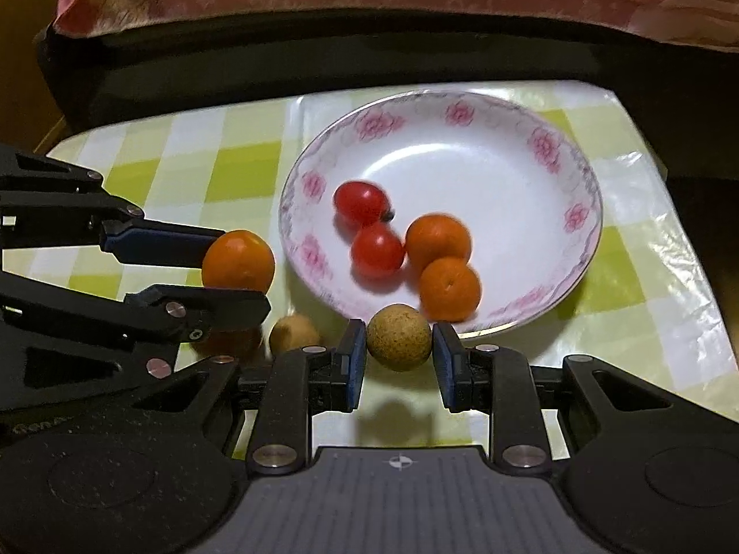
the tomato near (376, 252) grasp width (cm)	2.8
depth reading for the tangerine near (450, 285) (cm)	19.4
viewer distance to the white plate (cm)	28.2
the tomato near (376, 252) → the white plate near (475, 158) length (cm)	10.6
